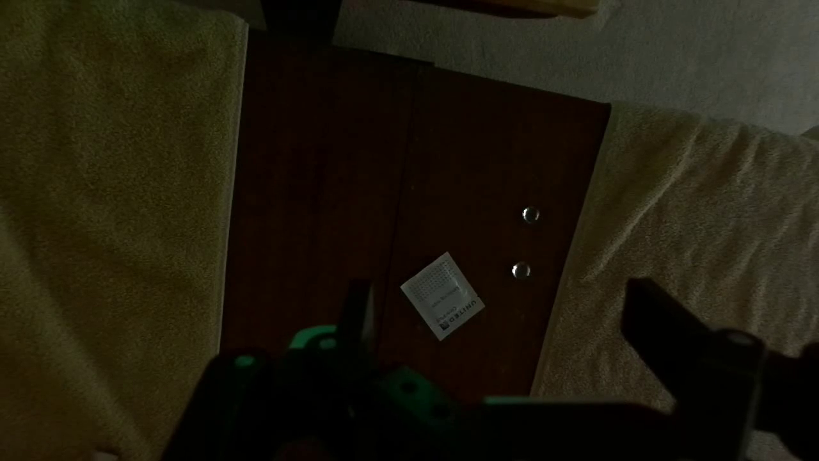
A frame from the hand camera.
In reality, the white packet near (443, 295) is 6.5 centimetres wide.
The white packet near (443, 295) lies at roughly 51.4 centimetres from the camera.
